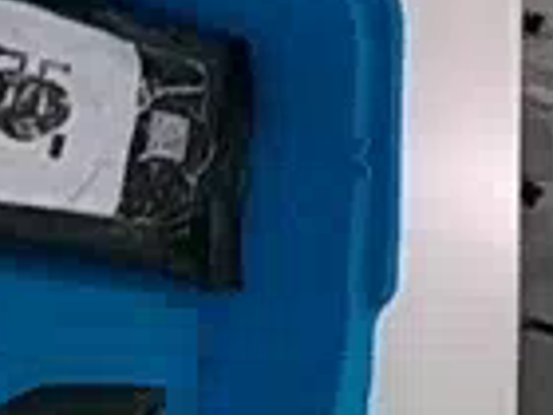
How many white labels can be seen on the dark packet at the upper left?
One large label
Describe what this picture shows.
A blurry close-up shows a dark packet with a white label in a blue container, with part of another dark object at the lower left and a pale surface to the right.
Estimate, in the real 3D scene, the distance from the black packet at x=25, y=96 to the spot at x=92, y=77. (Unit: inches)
0.8in.
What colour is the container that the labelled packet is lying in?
The container is blue.
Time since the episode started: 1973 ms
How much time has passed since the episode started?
1973 ms have passed since the episode started.
